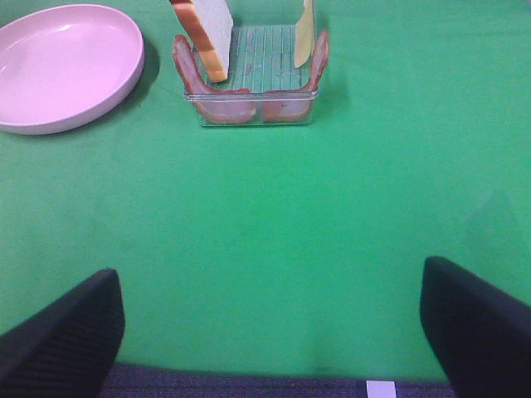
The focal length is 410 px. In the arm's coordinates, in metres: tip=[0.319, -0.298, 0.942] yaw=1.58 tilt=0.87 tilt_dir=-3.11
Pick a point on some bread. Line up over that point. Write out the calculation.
Bread: at (205, 20)
Spot straight below the gripper: (263, 365)
Offset right in the picture ~ -0.060 m
Offset up in the picture ~ 0.323 m
Picture right, in the arm's axes = (cos(yaw), sin(yaw)) = (cos(1.58), sin(1.58)) = (-0.009, 1.000)
Picture up, in the arm's axes = (-sin(yaw), cos(yaw)) = (-1.000, -0.009)
Move = offset right * picture right + offset up * picture up = -0.060 * (-0.009, 1.000) + 0.323 * (-1.000, -0.009) = (-0.322, -0.063) m
Goal = tip + move = (0.319, -0.298) + (-0.322, -0.063) = (-0.003, -0.361) m
Length of the move = sqrt((-0.322)**2 + (-0.063)**2) = 0.328 m
Lined up already (within 0.02 m)? 0.328 >= 0.02, so no
